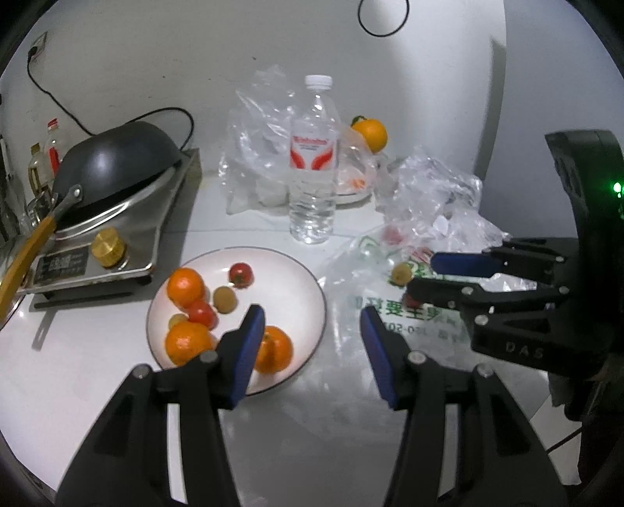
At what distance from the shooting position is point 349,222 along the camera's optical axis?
1.306 ft

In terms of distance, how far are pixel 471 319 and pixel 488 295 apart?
0.017 metres

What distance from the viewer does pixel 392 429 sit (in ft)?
0.482

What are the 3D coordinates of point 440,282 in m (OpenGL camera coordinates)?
(0.085, -0.020, -0.139)

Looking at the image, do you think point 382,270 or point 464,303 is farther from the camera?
point 382,270

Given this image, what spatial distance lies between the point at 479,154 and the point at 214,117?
0.959m

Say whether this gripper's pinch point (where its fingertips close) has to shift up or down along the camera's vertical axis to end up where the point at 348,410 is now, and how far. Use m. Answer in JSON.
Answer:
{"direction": "down", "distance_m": 0.096}

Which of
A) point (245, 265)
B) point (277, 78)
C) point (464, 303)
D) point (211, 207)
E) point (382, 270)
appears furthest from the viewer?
point (211, 207)

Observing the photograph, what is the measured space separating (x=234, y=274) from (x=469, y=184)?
0.331 metres

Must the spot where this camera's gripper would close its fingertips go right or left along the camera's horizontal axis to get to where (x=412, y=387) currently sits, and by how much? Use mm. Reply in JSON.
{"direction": "right", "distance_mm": 32}

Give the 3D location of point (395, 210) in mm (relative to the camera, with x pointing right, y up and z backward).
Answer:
(119, 58, -316)

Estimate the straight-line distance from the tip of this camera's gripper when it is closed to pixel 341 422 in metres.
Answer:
0.109

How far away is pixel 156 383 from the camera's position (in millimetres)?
62

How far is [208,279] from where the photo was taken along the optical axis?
26.0cm

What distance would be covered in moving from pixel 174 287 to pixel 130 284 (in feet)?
0.351

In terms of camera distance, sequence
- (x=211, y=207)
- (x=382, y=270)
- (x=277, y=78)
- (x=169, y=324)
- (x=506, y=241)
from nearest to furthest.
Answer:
(x=506, y=241)
(x=169, y=324)
(x=382, y=270)
(x=277, y=78)
(x=211, y=207)

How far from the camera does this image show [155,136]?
1.106 feet

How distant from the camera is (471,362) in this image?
0.193 meters

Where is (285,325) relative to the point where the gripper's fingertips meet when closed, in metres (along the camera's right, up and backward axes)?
(-0.024, -0.038, -0.098)

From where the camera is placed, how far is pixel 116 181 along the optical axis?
0.872ft

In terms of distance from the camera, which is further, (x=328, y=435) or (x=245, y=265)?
(x=245, y=265)

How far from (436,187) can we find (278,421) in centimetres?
33.6

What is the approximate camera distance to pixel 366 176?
1.340 feet

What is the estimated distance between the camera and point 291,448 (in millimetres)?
138

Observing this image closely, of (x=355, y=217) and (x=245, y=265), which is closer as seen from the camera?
(x=245, y=265)

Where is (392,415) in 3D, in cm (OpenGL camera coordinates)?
(6.9, -13.7, -15.7)

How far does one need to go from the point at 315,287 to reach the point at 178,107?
21.88 inches
